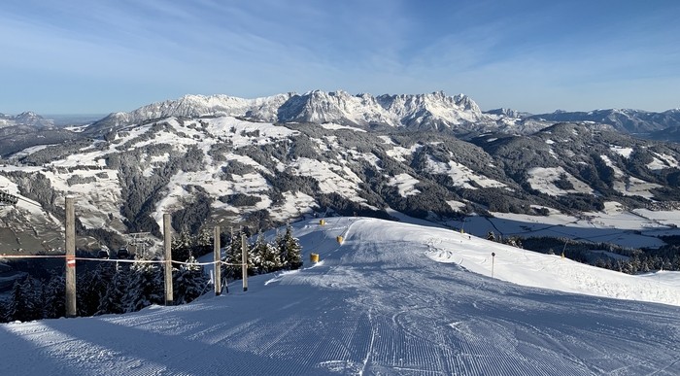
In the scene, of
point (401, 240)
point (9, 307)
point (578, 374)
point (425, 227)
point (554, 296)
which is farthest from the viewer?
point (425, 227)

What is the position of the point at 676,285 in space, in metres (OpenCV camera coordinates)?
(35.62, 10.28, 48.31)

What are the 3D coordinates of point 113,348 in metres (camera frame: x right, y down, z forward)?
(-4.02, 2.84, 8.09)

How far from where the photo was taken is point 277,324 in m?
10.8

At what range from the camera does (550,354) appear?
7949 millimetres

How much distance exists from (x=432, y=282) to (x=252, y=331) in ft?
49.5

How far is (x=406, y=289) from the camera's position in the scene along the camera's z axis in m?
20.0

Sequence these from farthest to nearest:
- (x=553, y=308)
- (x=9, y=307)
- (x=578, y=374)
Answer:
(x=9, y=307) → (x=553, y=308) → (x=578, y=374)

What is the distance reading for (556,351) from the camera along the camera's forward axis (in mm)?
8141

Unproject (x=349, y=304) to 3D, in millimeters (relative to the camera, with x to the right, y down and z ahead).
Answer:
(296, 3737, 14633)

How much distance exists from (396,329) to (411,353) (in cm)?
207

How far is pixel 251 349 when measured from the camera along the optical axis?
26.8 ft

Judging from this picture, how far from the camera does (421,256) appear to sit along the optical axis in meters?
42.1

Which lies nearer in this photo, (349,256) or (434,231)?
(349,256)

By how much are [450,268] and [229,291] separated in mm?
15303

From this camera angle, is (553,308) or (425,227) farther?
(425,227)

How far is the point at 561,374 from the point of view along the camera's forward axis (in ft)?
22.5

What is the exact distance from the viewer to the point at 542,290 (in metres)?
20.5

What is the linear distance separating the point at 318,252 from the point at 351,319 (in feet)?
156

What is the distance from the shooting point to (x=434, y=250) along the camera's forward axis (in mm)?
47000

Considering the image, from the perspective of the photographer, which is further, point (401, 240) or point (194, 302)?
point (401, 240)

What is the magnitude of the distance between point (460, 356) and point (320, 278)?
20727mm

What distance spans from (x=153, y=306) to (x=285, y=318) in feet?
21.7
